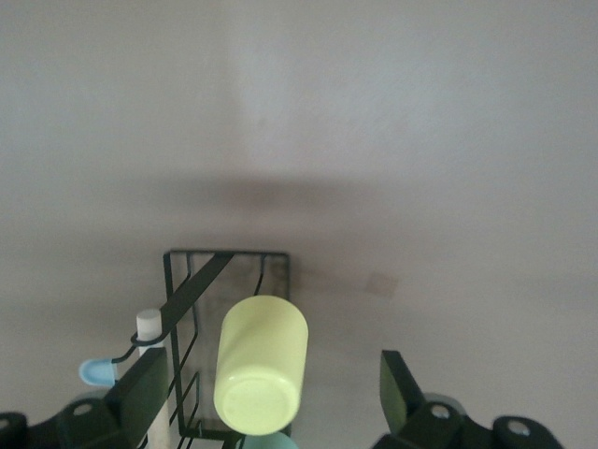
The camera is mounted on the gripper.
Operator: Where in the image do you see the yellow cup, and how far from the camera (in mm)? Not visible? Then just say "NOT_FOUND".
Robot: 261,363, 226 mm
